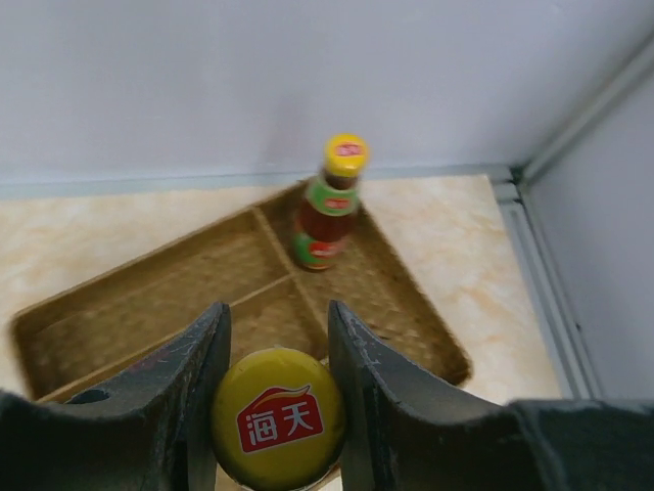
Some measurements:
(1) What's the as-the-crow-flies distance from the spot at pixel (x=186, y=189) to the spot at pixel (x=227, y=312) in centimeters?
Solution: 40.9 cm.
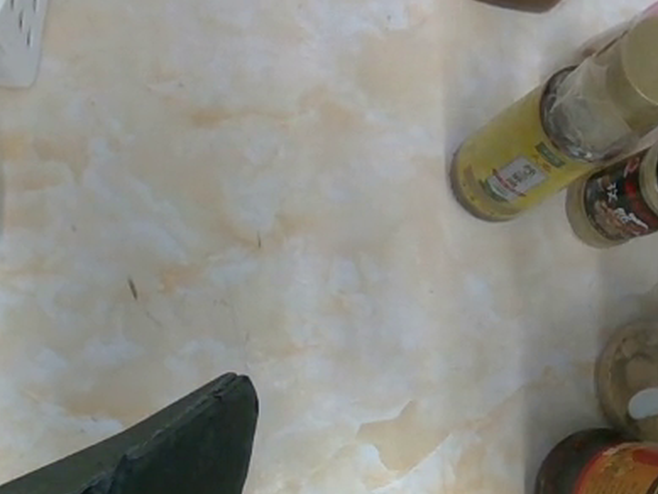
(2) What's the as-the-crow-flies distance from the spot at pixel (x=626, y=107) to the spot at pixel (x=93, y=464) in centimeters?
Solution: 18.0 cm.
